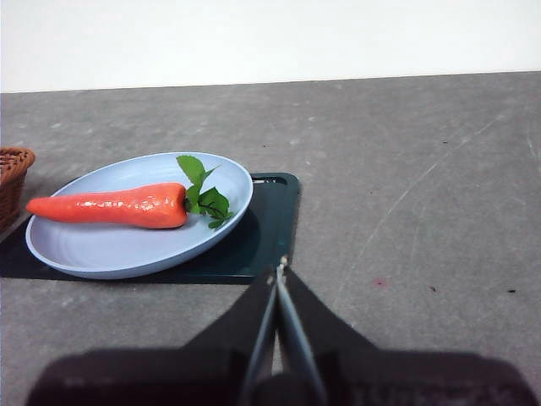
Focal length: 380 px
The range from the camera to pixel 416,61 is 27.3 in.
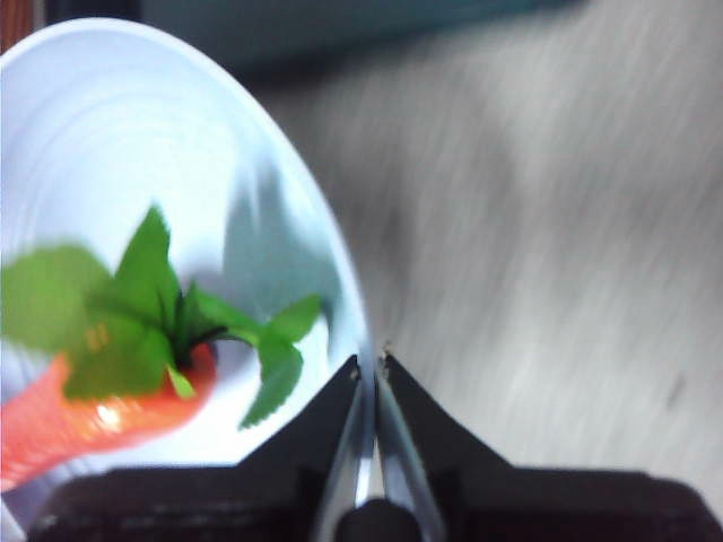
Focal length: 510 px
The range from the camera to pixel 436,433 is 3.5 in.
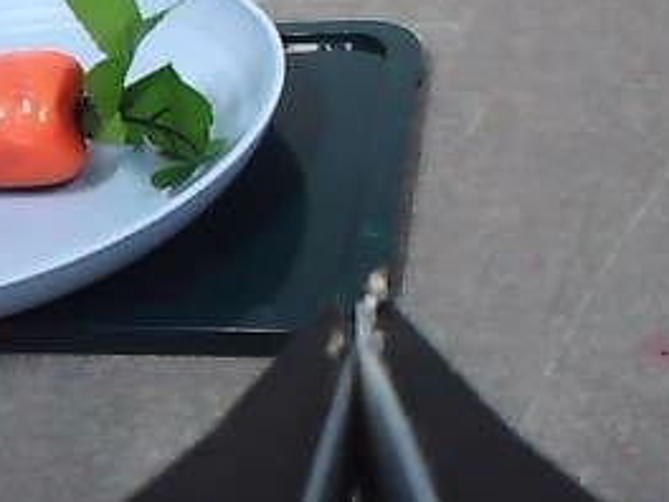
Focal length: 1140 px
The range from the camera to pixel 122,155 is 14.2 in.
